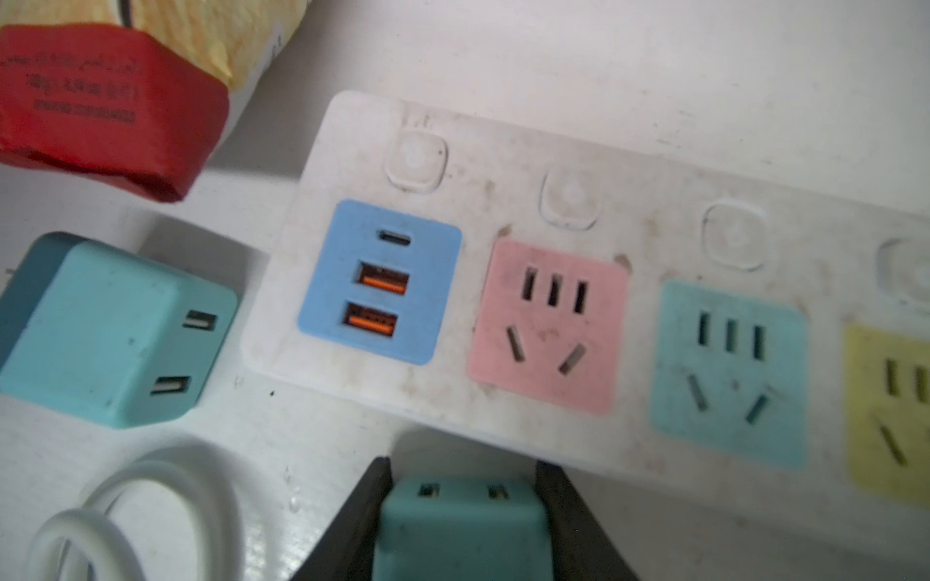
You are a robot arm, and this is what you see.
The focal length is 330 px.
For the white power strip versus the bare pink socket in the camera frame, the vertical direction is up.
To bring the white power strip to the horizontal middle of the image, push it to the left.
